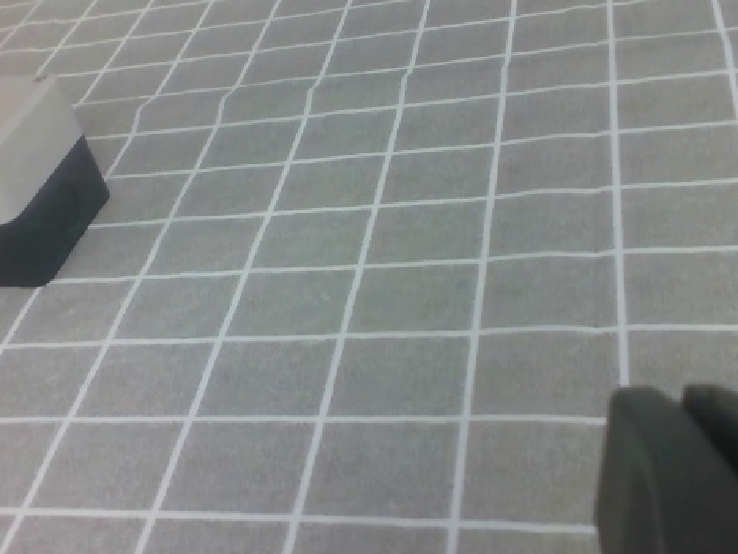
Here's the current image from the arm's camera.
How much distance separates the camera from the spot at [442, 56]? Answer in inches. Leave out the unit.
=> 18.8
Estimate how far from the lens the spot at [130, 303] is. Answer in inches. Leave out the unit.
=> 14.8
Calculate the distance from the spot at [37, 411] to the spot at [130, 303]. Answer in inches. Leave out the unit.
=> 2.3
So is the spot at [37, 411] further from the camera than 7.1 inches, would you say? Return a boolean.
=> True
Estimate the true distance between the spot at [175, 330] and the spot at [442, 56]. Answer in inches. Leave out the unit.
=> 8.2
